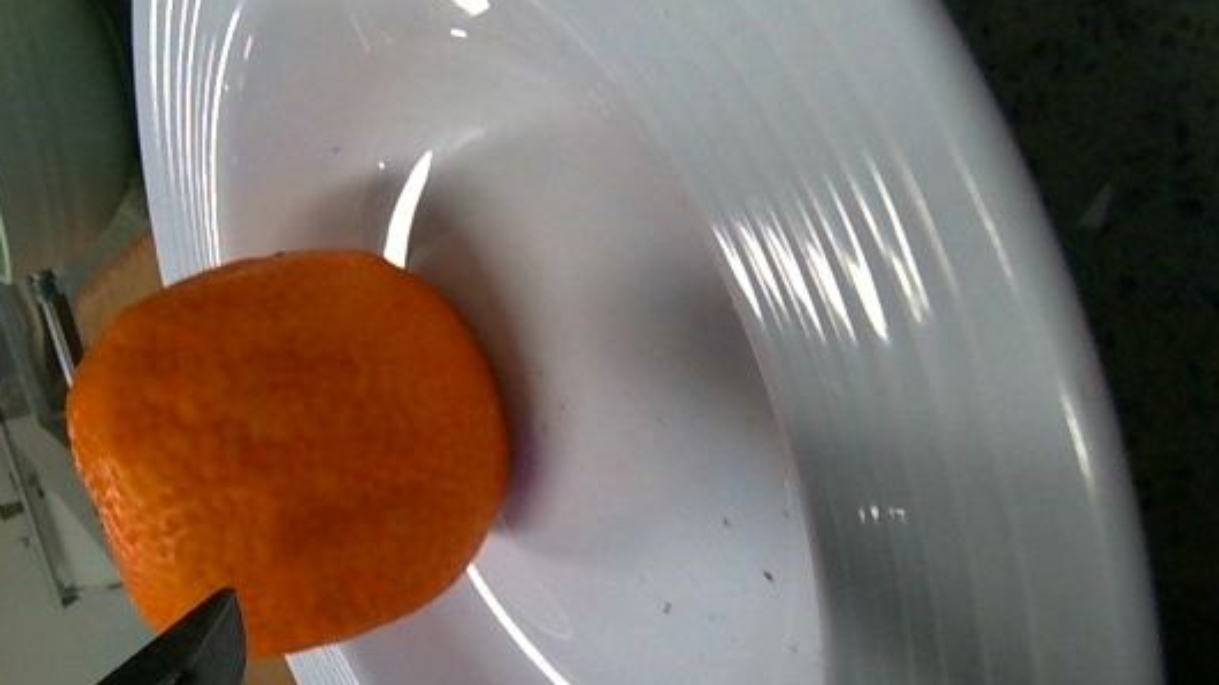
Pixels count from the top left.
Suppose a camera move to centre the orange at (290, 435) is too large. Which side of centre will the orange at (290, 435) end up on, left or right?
right
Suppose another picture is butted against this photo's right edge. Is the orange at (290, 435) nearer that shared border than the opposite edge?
no
